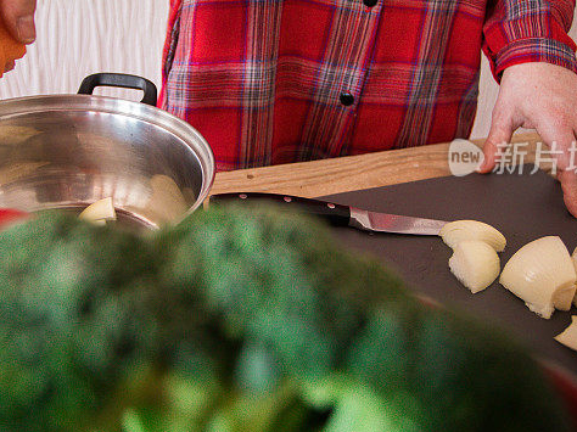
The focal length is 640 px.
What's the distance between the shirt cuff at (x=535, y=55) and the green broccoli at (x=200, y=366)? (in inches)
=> 19.5 inches
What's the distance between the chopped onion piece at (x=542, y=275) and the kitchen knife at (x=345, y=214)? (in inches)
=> 5.0 inches
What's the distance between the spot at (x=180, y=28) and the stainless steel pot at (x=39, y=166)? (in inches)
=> 8.3 inches
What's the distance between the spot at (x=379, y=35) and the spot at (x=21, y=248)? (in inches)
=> 20.1 inches
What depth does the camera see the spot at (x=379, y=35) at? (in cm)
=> 60.5 centimeters
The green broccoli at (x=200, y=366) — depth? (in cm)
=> 14.4 centimeters
